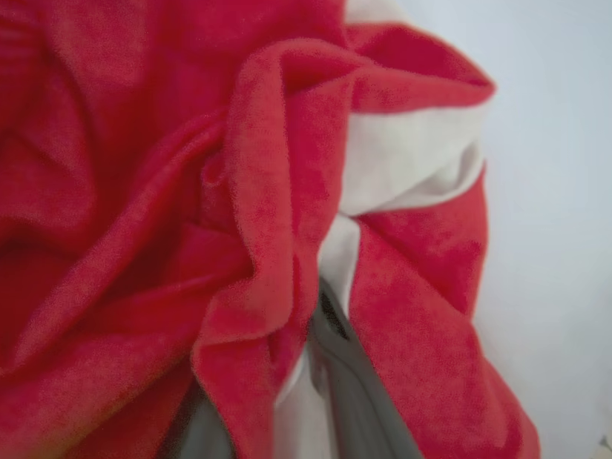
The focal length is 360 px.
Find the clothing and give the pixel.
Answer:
(61, 197)

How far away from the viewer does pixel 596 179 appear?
23.6cm

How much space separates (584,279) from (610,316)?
0.04 metres

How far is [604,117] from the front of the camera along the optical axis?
22.8 cm

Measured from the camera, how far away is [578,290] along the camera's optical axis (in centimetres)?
24.6

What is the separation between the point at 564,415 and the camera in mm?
256

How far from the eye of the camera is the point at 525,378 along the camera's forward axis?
245 millimetres

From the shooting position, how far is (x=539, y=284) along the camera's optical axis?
23.7cm

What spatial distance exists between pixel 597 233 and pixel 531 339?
3.17 inches

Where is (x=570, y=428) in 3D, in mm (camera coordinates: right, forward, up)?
(191, 257, -144)

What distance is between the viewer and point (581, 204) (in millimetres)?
236

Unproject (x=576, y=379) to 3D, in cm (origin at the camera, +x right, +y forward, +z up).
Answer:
(19.1, 25.6, -10.6)

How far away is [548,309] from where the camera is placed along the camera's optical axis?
24.3 centimetres
